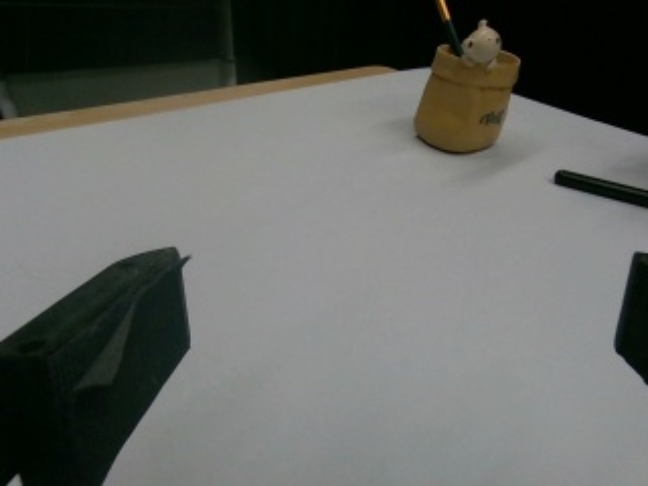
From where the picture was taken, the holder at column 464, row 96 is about 36 centimetres away.
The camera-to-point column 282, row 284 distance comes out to 23 centimetres.
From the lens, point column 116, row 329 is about 7 centimetres away.
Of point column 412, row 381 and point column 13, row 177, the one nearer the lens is point column 412, row 381.
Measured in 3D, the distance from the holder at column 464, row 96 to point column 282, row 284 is 23 centimetres.
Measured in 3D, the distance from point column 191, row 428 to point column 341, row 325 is 8 centimetres.
